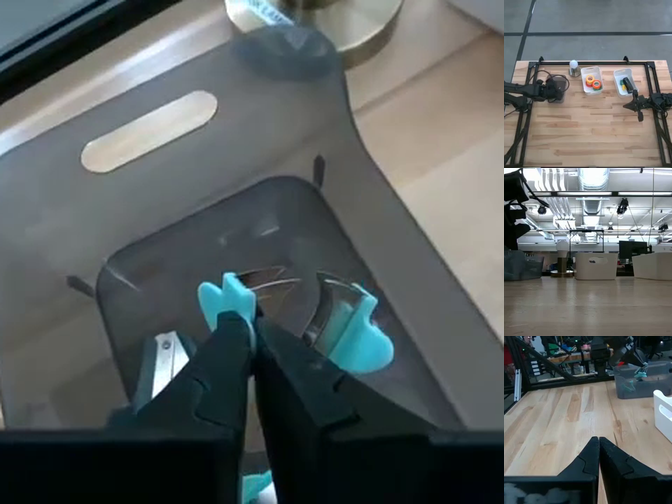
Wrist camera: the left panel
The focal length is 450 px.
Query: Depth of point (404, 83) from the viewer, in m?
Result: 0.280 m
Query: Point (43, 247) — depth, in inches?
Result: 9.6 in
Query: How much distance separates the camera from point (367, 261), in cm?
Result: 22.8 cm
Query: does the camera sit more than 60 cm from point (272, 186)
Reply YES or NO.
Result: NO
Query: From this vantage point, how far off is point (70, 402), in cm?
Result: 21.0 cm
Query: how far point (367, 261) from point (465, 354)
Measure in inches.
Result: 2.3 in
